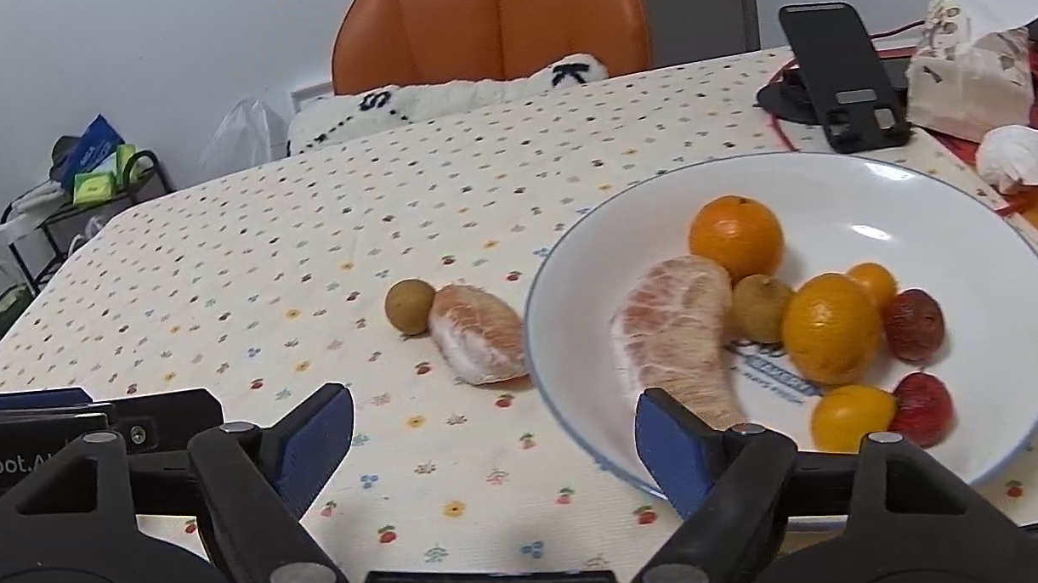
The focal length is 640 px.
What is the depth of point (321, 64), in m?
1.730
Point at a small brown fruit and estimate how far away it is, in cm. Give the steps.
Pixel: (409, 299)
Endpoints: (402, 332), (414, 279)
Apparent size = √((414 − 402)² + (332 − 279)²) = 54 px
Actual size ≈ 2.6 cm
Depth = focal length × actual size ÷ apparent size = 640 × 2.6 ÷ 54 = 30.8 cm
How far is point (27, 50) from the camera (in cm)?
160.7
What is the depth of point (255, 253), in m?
0.421
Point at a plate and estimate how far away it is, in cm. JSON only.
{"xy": [843, 211], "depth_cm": 26.4}
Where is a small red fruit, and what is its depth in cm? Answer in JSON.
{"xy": [923, 418], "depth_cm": 15.9}
